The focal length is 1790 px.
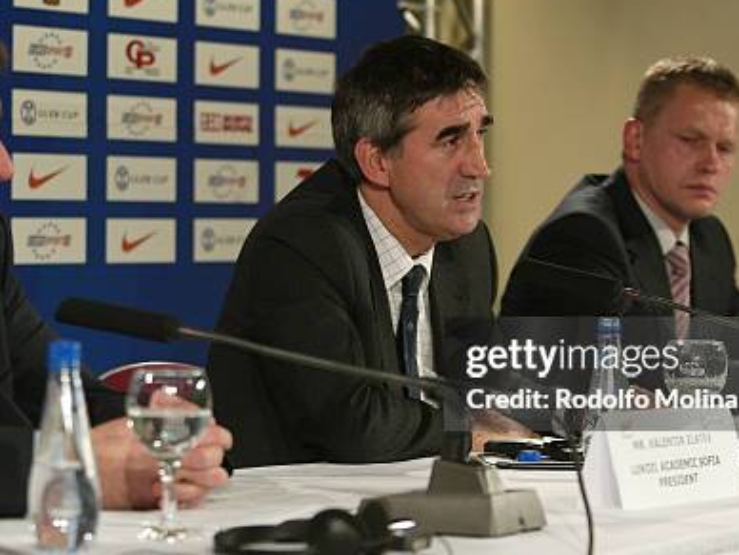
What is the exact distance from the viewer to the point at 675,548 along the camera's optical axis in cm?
202

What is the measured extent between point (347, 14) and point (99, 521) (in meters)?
3.53

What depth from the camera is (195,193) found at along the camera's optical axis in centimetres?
504

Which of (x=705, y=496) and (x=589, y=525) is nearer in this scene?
(x=589, y=525)

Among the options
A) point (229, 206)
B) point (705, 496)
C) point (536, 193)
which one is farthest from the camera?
point (536, 193)

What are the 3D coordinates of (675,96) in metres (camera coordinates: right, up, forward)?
(0.74, 0.44, 4.33)

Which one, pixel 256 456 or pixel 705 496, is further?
pixel 256 456

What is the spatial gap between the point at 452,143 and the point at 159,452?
4.88ft

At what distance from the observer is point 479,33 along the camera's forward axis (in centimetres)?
579

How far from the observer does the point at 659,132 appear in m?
4.32

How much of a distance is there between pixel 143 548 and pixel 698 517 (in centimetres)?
71

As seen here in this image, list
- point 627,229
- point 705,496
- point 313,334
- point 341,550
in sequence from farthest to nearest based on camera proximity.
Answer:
point 627,229, point 313,334, point 705,496, point 341,550

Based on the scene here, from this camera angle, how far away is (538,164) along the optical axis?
20.3 ft

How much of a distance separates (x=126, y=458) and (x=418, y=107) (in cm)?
135

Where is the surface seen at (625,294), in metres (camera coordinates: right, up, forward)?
(0.39, -0.03, 2.74)

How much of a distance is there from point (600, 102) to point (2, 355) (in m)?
3.89

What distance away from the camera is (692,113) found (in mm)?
4312

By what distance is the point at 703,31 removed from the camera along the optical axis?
612cm

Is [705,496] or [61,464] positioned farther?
[705,496]

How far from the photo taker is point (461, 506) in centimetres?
204

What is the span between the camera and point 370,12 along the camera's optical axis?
216 inches

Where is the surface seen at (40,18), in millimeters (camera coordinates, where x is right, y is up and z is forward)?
(-854, 673, 4626)

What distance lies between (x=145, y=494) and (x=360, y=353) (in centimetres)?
91
